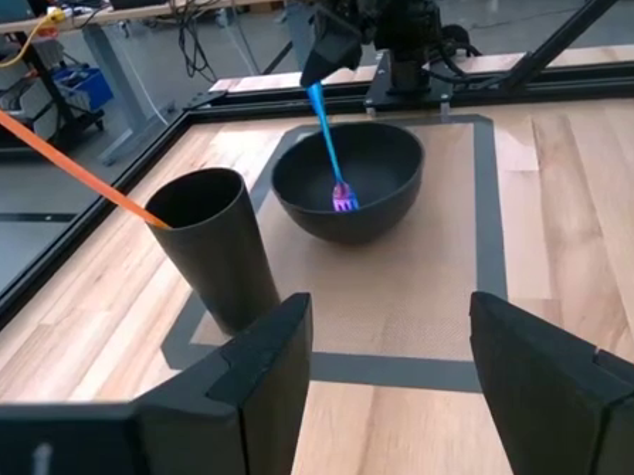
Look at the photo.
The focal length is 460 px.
* **lens-to-spot at pixel [298, 214] distance:** 429 millimeters.
* **viewer distance to the spot at pixel [363, 413]:** 334 millimeters.
* **the spot at pixel [4, 224] depth (from camera):** 2758 millimeters.
* **measured distance the spot at pixel [125, 376] to the spot at pixel [363, 413]:** 213 millimeters.
* **farther object (the spot at pixel [423, 406] | the spot at pixel [125, 376]):** The spot at pixel [125, 376].
* **the spot at pixel [13, 21] observed depth:** 2574 millimeters.
* **the spot at pixel [424, 424] depth:** 317 millimeters.
